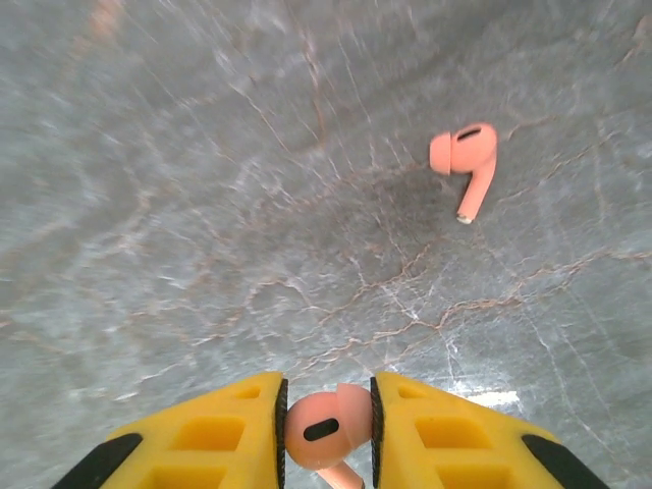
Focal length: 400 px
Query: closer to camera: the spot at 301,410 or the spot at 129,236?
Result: the spot at 301,410
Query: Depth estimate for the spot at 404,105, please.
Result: 5.6 inches
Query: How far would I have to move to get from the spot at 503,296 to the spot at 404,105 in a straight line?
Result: 3.1 inches
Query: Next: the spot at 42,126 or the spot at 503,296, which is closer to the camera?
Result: the spot at 503,296
